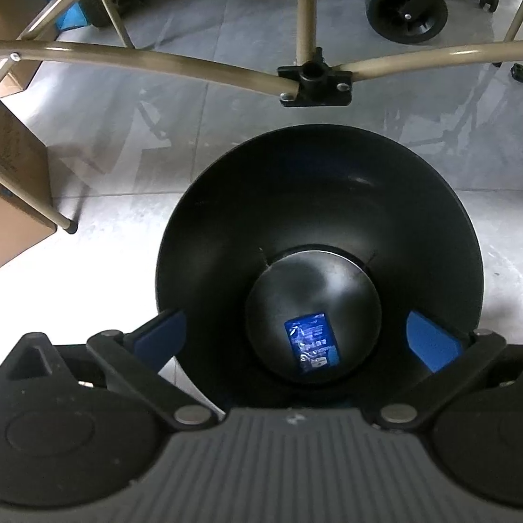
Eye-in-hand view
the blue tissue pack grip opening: 5.7 cm.
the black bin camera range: 30.5 cm.
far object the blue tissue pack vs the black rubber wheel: The black rubber wheel.
